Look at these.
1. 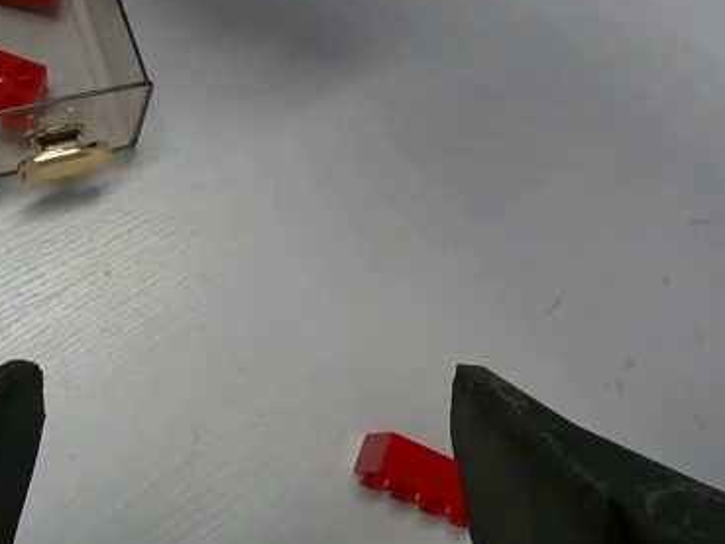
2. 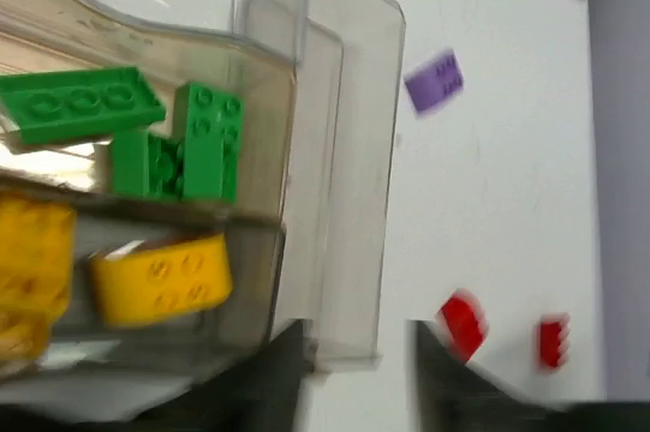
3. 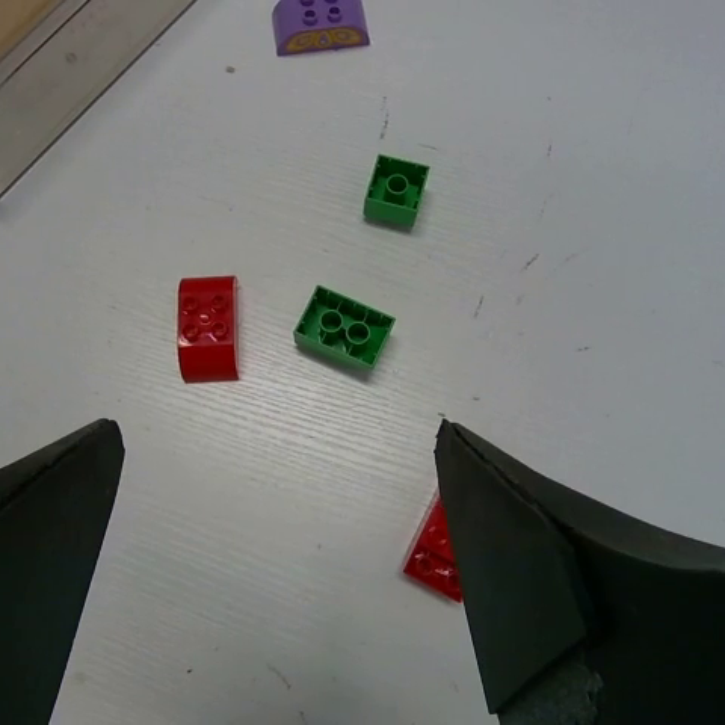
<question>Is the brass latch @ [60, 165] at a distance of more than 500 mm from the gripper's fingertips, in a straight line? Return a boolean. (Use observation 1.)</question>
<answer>false</answer>
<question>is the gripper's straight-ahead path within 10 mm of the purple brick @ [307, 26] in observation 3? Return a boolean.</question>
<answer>false</answer>
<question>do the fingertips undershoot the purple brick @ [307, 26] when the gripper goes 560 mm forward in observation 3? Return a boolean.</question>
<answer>false</answer>
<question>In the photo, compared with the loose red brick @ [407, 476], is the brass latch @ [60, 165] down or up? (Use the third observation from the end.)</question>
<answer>up</answer>
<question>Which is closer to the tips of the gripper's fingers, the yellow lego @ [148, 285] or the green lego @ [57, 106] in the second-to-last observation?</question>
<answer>yellow lego</answer>
